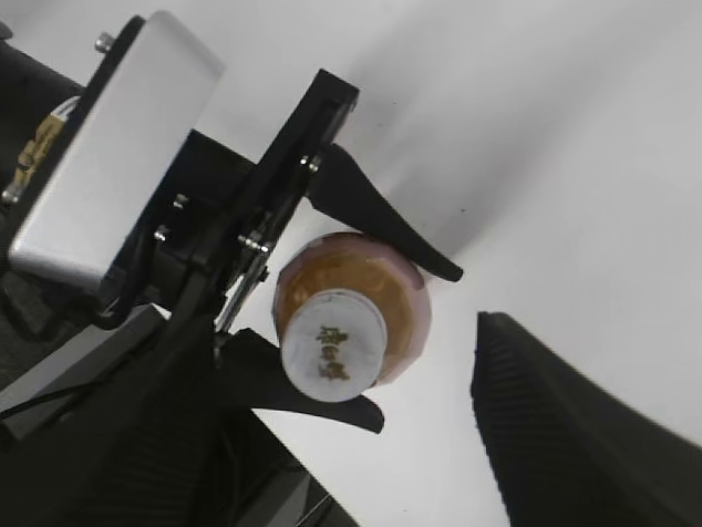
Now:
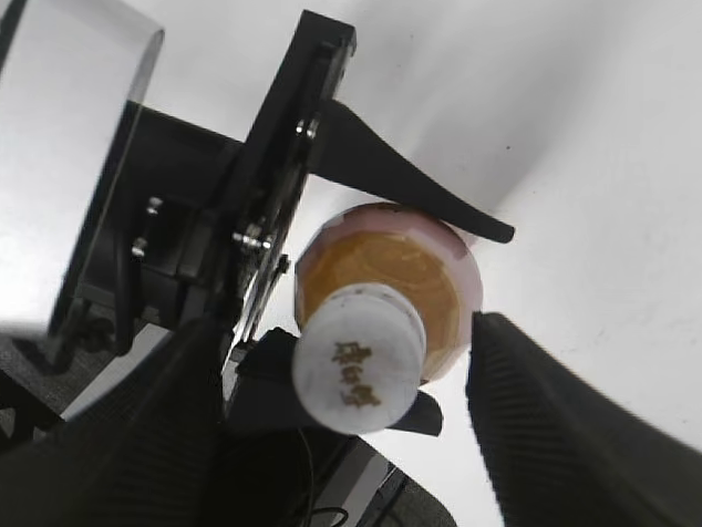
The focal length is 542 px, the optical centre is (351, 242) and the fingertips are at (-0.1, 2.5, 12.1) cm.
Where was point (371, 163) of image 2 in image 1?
[358, 199]
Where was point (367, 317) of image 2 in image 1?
[348, 311]
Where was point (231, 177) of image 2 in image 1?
[243, 190]
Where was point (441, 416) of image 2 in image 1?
[382, 417]
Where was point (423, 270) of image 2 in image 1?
[387, 291]
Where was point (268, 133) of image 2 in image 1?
[278, 160]
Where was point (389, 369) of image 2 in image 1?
[359, 352]
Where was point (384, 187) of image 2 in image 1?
[364, 221]
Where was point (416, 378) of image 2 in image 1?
[378, 366]
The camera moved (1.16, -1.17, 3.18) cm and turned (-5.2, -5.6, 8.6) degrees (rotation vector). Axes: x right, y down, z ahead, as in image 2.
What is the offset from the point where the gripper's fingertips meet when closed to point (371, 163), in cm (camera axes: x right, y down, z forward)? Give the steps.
Same point in image 1: (358, 199)
Lens distortion: small
Corrected for the turn = (358, 199) rotated by (5.2, 5.6, -8.6) degrees = (401, 144)
Disparity in x = 401 − 371 = 30 px
Pixels from centre = 401 − 351 = 50 px
Depth = (focal length × move right − pixels from centre × move ahead) / disparity = (542 × 1.16 − 50 × 3.18) / 30 = (628.72 − 159) / 30 = 469.72 / 30 = 15.7 cm
Right of the camera = (x − centre x) × depth / focal length = (371 − 351) × 15.7 / 542 = 0.6 cm
Down from the camera = (y − centre y) × depth / focal length = (163 − 242) × 15.7 / 542 = -2.3 cm
Offset = (right, down, depth) − fingertips = (0.6, -2.3, 15.7) − (-0.1, 2.5, 12.1) = (0.7, -4.8, 3.6) cm
Between the fingers? no
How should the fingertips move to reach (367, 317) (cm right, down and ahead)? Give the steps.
Same point in image 1: (348, 311)
Lens distortion: small
Corrected for the turn = (348, 311) rotated by (5.2, 5.6, -8.6) degrees = (407, 258)
Disparity in y = 258 − 317 = -59 px
Pixels from centre = 258 − 242 = 16 px
Depth = (focal length × move down − pixels from centre × move ahead) / disparity = (542 × (-1.17) − 16 × 3.18) / (-59) = (-634.14 − 50.88) / (-59) = -685.02 / (-59) = 11.6 cm
Right of the camera = (x − centre x) × depth / focal length = (367 − 351) × 11.6 / 542 = 0.3 cm
Down from the camera = (y − centre y) × depth / focal length = (317 − 242) × 11.6 / 542 = 1.6 cm
Offset = (right, down, depth) − fingertips = (0.3, 1.6, 11.6) − (-0.1, 2.5, 12.1) = (0.4, -0.9, -0.5) cm
Between the fingers? maybe
